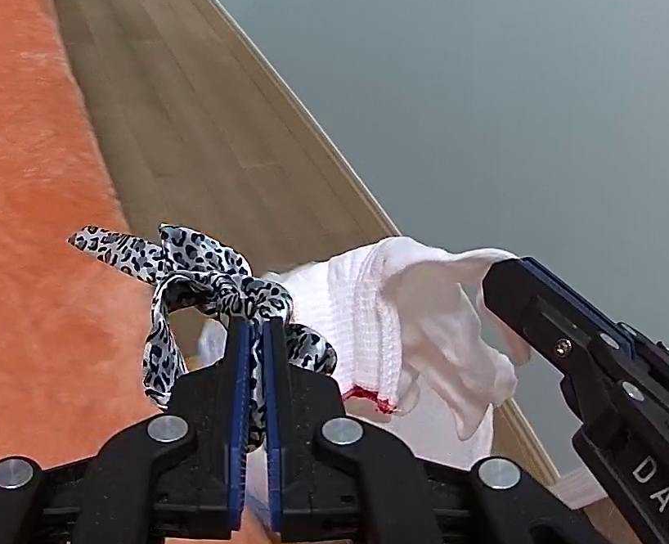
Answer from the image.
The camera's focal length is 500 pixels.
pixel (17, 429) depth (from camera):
28.3 centimeters
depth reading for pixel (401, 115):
117.1 centimeters
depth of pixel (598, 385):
10.7 centimeters
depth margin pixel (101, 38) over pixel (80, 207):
91.2 centimeters
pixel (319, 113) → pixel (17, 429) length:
124.4 centimeters
